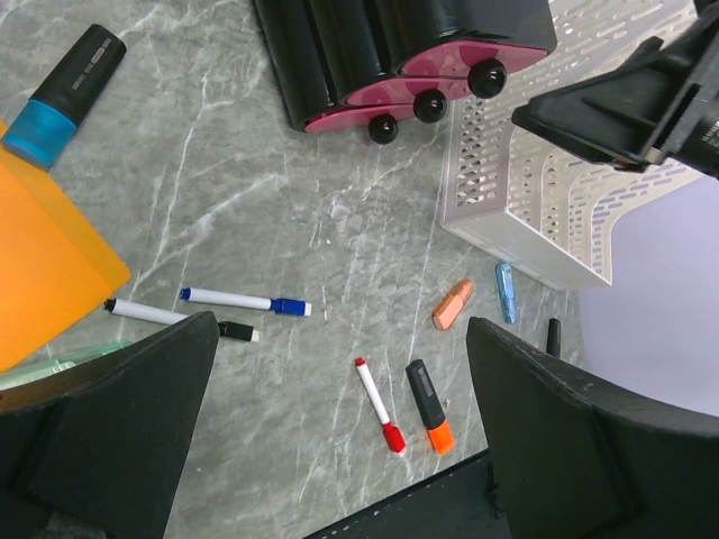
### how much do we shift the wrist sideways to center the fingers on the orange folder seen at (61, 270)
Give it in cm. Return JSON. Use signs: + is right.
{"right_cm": -17.9}

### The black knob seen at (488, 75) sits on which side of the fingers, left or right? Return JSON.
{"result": "right"}

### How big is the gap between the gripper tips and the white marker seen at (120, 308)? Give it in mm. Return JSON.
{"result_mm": 204}

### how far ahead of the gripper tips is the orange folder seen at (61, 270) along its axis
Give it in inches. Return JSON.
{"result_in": 3.5}

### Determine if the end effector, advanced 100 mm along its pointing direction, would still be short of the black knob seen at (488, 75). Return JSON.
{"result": true}

